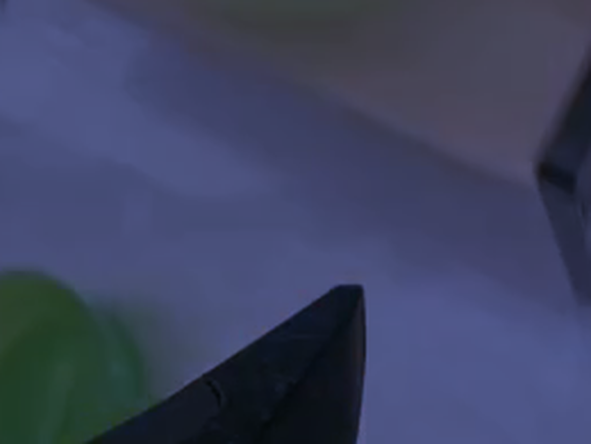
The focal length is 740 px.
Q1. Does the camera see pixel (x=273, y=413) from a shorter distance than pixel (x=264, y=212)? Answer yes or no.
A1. yes

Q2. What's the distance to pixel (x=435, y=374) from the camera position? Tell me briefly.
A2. Around 345 millimetres.

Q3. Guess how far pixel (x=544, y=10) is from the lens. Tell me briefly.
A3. Around 201 millimetres.

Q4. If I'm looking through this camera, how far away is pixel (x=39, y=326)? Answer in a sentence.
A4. Pixel (x=39, y=326) sits about 414 millimetres away.

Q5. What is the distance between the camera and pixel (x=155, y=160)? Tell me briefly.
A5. Somewhere near 444 millimetres.

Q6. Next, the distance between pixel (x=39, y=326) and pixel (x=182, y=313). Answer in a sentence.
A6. That's roughly 72 millimetres.

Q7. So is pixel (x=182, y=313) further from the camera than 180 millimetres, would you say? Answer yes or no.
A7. yes

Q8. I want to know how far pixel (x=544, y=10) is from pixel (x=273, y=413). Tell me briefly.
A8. Just about 170 millimetres.

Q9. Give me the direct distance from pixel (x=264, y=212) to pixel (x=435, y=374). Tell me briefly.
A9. About 127 millimetres.

